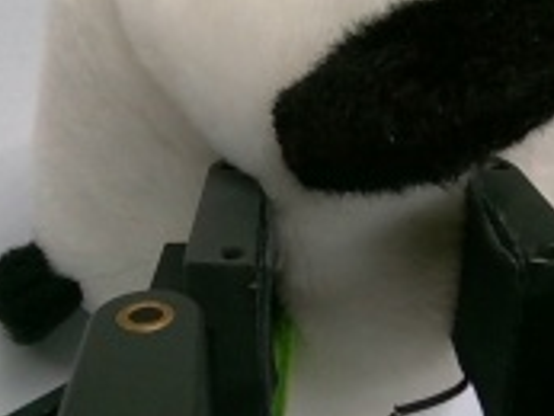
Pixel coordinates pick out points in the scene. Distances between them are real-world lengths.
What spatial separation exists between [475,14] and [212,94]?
0.037 metres

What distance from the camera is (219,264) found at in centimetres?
7.7

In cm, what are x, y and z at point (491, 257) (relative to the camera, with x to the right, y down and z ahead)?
(2.6, 0.6, 8.4)

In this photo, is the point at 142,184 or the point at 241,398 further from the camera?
the point at 142,184

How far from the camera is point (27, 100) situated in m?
0.199

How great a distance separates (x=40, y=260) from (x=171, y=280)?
0.082m

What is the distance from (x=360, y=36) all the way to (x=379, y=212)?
24 millimetres

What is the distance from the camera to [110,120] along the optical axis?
11.0cm

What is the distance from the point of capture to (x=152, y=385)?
0.203ft

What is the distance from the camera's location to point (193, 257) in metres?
0.079

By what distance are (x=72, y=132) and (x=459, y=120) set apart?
65 millimetres

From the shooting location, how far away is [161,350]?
0.066 m

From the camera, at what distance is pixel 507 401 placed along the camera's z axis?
8.1 cm

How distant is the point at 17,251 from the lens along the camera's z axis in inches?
6.29

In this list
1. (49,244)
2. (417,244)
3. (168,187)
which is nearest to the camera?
(417,244)

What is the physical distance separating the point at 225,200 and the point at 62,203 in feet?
0.174

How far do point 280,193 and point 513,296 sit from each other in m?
0.033

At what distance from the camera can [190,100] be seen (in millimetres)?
93

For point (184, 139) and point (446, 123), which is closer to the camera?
point (446, 123)

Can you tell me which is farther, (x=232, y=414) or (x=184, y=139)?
(x=184, y=139)

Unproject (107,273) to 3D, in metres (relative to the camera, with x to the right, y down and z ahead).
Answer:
(-0.034, 0.013, 0.141)

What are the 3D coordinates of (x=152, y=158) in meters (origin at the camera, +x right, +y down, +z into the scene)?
(-0.020, -0.008, 0.113)

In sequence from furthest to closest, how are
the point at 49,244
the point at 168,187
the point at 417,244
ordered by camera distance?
1. the point at 49,244
2. the point at 168,187
3. the point at 417,244
